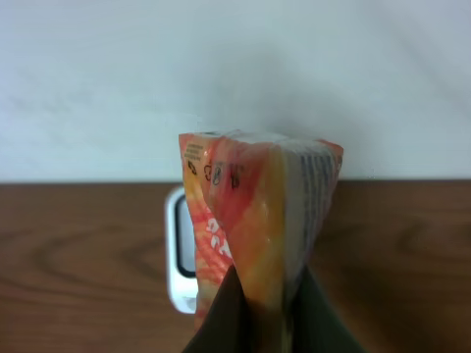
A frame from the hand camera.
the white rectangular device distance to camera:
0.305 meters.
